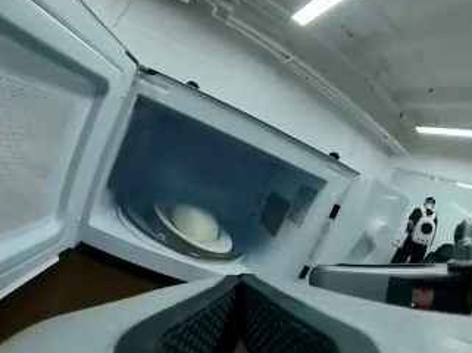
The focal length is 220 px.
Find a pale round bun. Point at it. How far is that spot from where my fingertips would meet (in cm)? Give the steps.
Where the fingertips would meet: at (259, 269), depth ~ 11.0 cm
Pale round bun: at (190, 219), depth ~ 33.2 cm
Ahead = object depth - fingertip depth = 33.2 - 11.0 = 22.2 cm
Right of the fingertips ~ -9.1 cm
Down from the fingertips ~ 2.8 cm
Distance = sqrt(ahead**2 + right**2 + down**2) = sqrt(22.2**2 + (-9.1)**2 + 2.8**2) = 24.2 cm
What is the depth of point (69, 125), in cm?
17.2
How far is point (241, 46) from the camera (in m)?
3.348
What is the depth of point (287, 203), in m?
0.403
